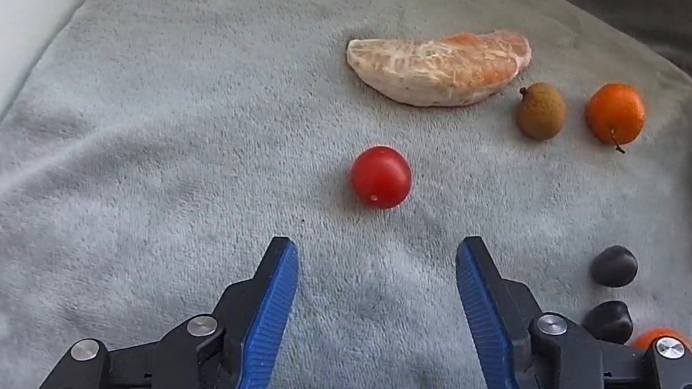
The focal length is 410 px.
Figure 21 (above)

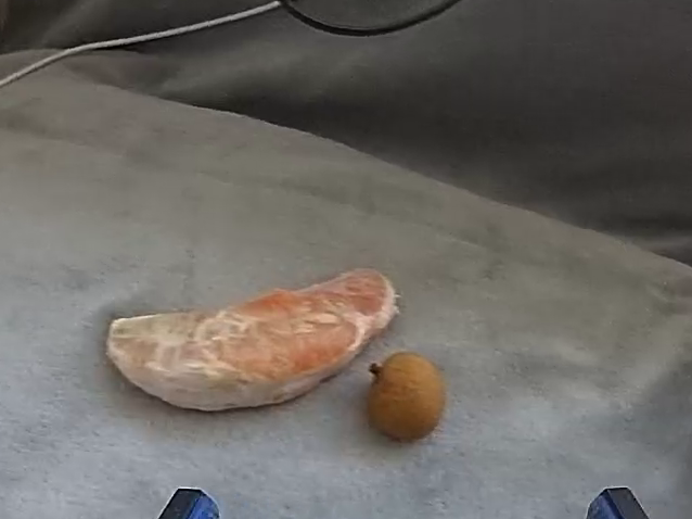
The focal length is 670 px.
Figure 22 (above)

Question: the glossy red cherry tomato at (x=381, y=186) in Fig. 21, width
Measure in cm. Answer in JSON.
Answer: {"result_cm": 2.5}

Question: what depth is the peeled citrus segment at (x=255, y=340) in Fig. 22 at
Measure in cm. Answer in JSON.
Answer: {"result_cm": 21.3}

